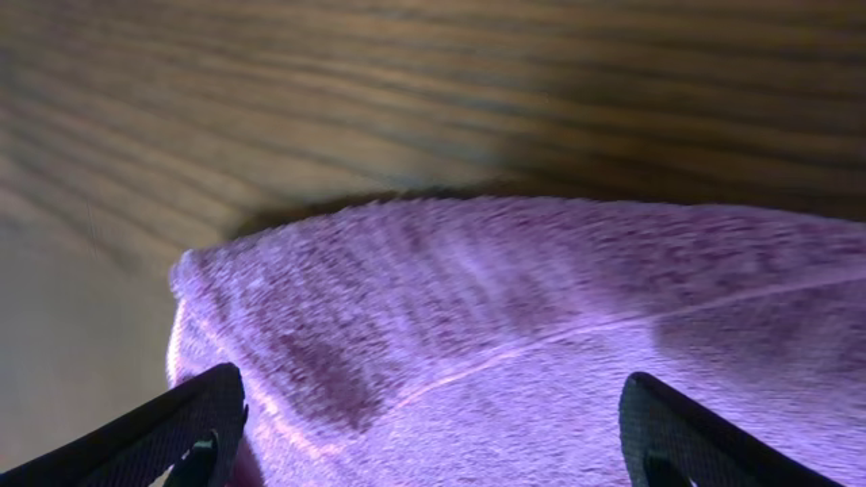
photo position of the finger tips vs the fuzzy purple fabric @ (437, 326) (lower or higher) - lower
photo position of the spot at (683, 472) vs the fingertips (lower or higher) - lower
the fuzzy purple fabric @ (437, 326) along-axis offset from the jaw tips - 3 cm
